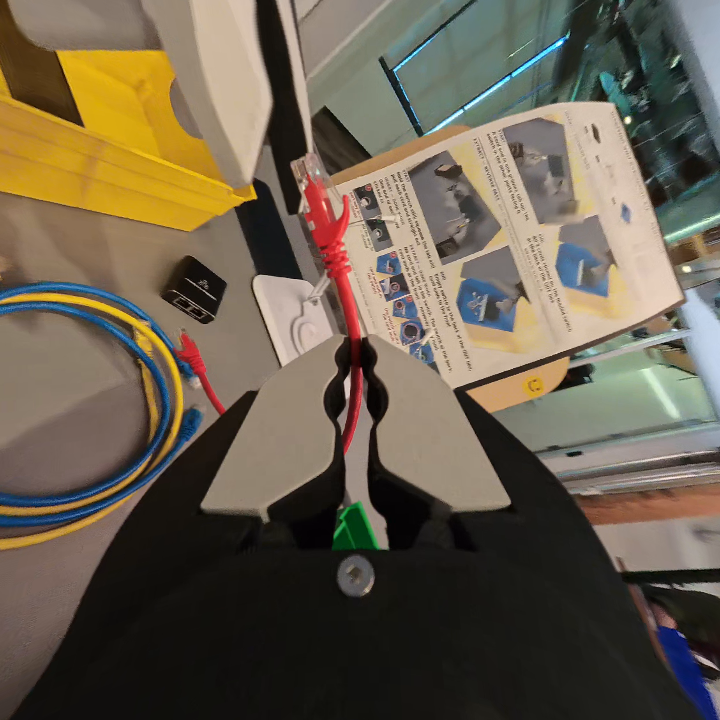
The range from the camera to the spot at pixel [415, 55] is 3.423 m.
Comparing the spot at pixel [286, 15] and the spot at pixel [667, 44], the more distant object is the spot at pixel [667, 44].
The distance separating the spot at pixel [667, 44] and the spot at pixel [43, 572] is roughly 4.150 m.
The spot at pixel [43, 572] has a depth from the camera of 0.199 m.
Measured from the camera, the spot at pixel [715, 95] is 1.786 m away.
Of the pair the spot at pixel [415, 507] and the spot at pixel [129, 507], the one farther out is the spot at pixel [129, 507].
